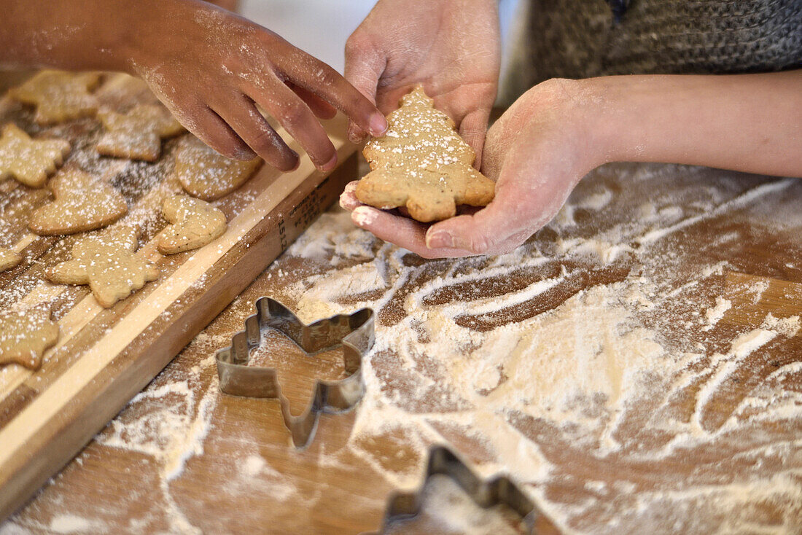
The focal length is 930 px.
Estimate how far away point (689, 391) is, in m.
0.44
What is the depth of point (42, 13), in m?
0.54
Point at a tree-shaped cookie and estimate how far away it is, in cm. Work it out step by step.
Location: (423, 164)
Edge pixels: (387, 130), (483, 205)
Apparent size = √((483 - 387)² + (205 - 130)²) = 122 px
Actual size ≈ 6.3 cm
Distance from the camera = focal length · actual size / apparent size = 930 · 6.3 / 122 = 48.0 cm
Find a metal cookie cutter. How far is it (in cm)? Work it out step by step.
Location: (312, 345)
Edge pixels: (217, 366), (371, 346)
Apparent size = √((371 - 217)² + (366 - 346)²) = 155 px
Actual size ≈ 7.4 cm
Distance from the camera = focal length · actual size / apparent size = 930 · 7.4 / 155 = 44.4 cm
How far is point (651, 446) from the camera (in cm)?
41.5
